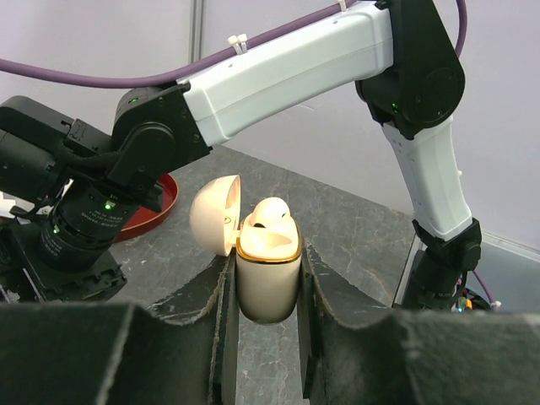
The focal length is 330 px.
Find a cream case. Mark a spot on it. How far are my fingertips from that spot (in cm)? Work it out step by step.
Where the fingertips would meet: pixel (271, 245), depth ≈ 14.9 cm
Cream case: pixel (267, 240), depth ≈ 11.4 cm
Ahead = object depth - fingertip depth = 11.4 - 14.9 = -3.5 cm
Right of the fingertips ≈ -0.1 cm
Down from the fingertips ≈ -0.6 cm
Straight-line distance = sqrt(ahead^2 + right^2 + down^2) = sqrt((-3.5)^2 + (-0.1)^2 + (-0.6)^2) = 3.6 cm
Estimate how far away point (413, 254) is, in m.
0.642
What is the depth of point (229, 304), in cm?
9.0
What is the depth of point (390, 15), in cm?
26.4
